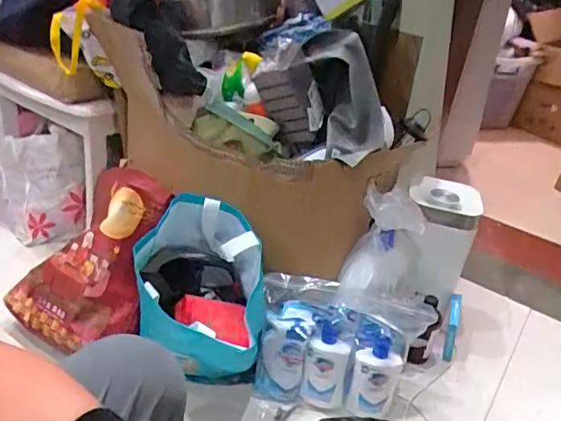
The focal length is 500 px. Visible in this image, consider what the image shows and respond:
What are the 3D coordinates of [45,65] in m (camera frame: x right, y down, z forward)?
(-0.602, -0.372, 1.270)

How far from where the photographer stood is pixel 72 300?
101.1 centimetres

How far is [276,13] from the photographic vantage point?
1126mm

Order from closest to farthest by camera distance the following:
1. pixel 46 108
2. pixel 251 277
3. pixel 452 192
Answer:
pixel 251 277, pixel 452 192, pixel 46 108

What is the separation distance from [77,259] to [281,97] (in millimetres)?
529

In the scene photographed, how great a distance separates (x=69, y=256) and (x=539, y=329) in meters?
1.227

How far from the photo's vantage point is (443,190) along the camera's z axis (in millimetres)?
1211

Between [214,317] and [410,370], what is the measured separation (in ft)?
1.706

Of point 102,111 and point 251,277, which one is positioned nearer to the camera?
point 251,277

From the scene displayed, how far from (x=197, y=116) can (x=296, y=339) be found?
0.490m

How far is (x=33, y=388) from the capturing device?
351 millimetres

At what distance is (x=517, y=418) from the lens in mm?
1062

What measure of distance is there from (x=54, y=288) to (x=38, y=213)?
0.465 meters

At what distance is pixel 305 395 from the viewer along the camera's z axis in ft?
3.324

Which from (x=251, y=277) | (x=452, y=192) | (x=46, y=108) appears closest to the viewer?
(x=251, y=277)

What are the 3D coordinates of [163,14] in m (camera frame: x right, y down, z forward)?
(-0.232, -0.390, 0.985)

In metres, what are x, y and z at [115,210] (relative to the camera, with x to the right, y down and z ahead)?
(-0.349, -0.001, 1.047)

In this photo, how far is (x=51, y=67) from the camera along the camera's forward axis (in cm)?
125.5

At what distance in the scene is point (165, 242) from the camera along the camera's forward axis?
3.347 ft

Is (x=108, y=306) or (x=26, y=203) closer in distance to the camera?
(x=108, y=306)

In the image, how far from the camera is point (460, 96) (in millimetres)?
2140

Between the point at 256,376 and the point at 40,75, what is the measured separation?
3.053ft

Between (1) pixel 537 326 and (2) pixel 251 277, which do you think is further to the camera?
(1) pixel 537 326
